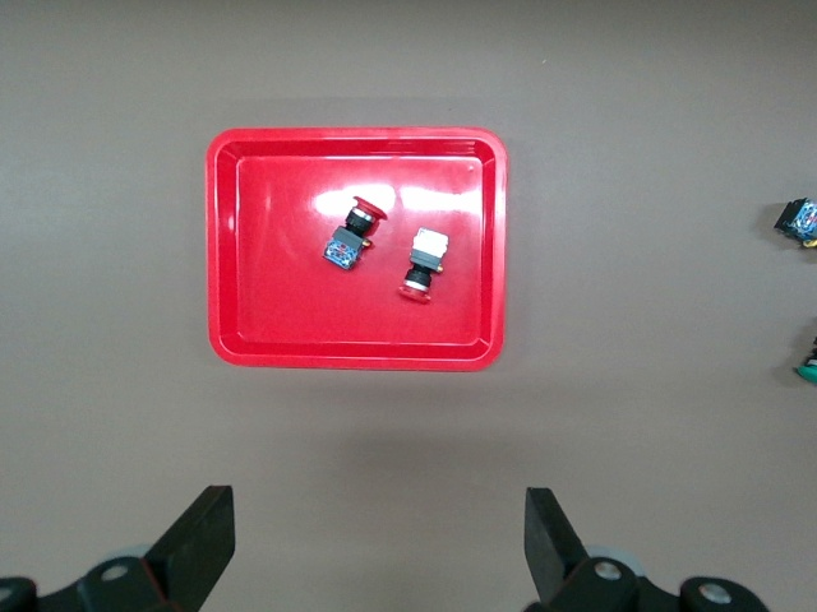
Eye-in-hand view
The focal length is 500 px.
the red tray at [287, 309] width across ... 33.0 cm
